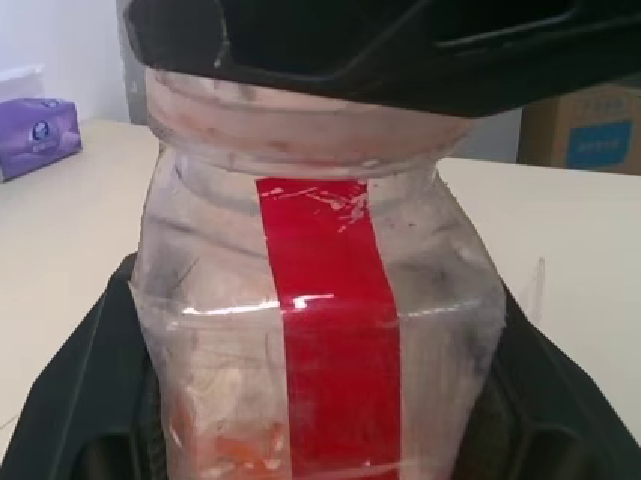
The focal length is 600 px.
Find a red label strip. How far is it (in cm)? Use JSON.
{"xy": [343, 351], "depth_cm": 5.8}
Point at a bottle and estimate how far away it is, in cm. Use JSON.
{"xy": [319, 297], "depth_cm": 5.9}
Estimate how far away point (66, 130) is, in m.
0.678
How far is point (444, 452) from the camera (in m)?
0.065
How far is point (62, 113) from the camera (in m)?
0.671
